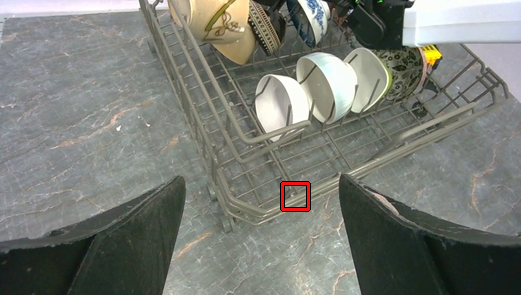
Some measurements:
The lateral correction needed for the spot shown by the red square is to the right.
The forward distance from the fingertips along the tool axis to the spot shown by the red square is 2.2 inches.
